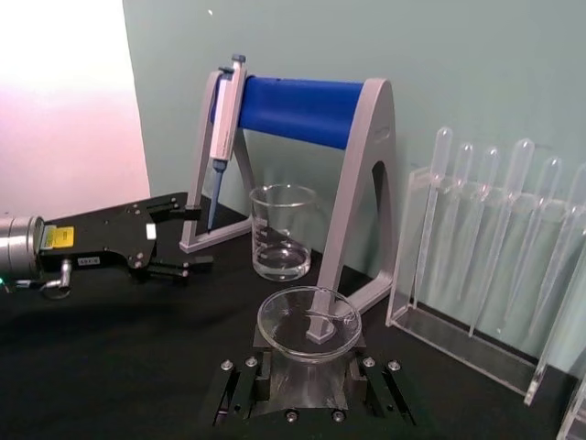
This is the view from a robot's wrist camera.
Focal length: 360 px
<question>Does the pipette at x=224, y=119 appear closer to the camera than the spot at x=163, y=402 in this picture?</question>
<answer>nope</answer>
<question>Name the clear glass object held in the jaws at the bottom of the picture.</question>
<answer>It is an empty glass beaker.</answer>
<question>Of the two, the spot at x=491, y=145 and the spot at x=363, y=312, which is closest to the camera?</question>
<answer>That would be the spot at x=491, y=145.</answer>
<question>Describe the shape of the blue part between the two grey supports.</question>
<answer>It is a long, rounded bar shaped roughly like a cylinder.</answer>
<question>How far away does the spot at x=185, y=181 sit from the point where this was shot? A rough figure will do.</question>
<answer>Close to 910 millimeters.</answer>
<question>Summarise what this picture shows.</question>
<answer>A gripper holds a glass beaker over a black surface, with another robot gripper, a second beaker, a pipette on a blue and grey stand, and a clear rack of plastic droppers nearby.</answer>
